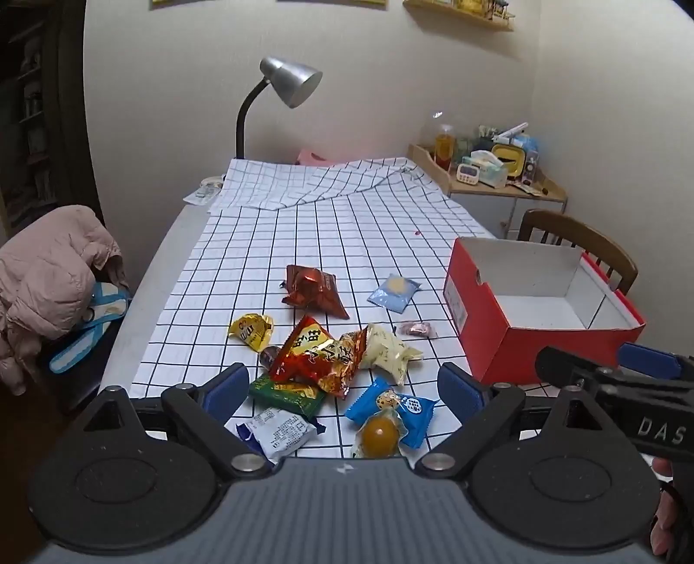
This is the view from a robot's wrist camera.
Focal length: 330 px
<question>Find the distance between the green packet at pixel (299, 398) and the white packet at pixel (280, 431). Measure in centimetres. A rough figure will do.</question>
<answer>approximately 4cm</answer>
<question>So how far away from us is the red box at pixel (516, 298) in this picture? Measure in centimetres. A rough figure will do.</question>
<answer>approximately 53cm</answer>
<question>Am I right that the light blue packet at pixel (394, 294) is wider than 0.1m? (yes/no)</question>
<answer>no</answer>
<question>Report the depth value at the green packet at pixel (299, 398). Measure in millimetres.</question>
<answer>approximately 334mm</answer>
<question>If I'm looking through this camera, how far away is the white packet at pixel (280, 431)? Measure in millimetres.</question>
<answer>approximately 316mm</answer>
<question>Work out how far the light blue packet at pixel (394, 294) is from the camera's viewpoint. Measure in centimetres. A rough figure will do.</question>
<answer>approximately 51cm</answer>
